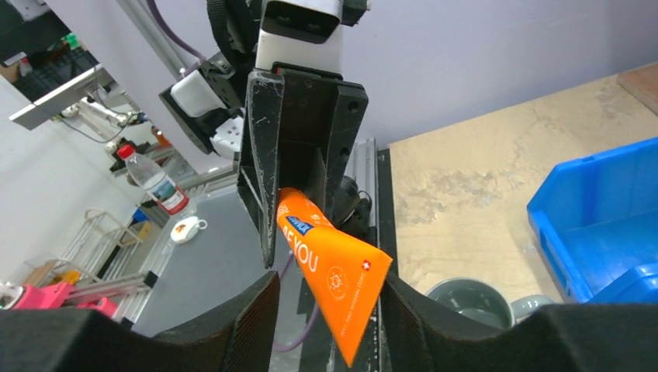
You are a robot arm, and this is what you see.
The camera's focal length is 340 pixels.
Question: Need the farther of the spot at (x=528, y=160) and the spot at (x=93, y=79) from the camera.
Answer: The spot at (x=93, y=79).

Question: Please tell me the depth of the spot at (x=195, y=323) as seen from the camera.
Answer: Around 8.1 cm.

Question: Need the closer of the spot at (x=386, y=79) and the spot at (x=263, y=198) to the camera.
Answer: The spot at (x=263, y=198).

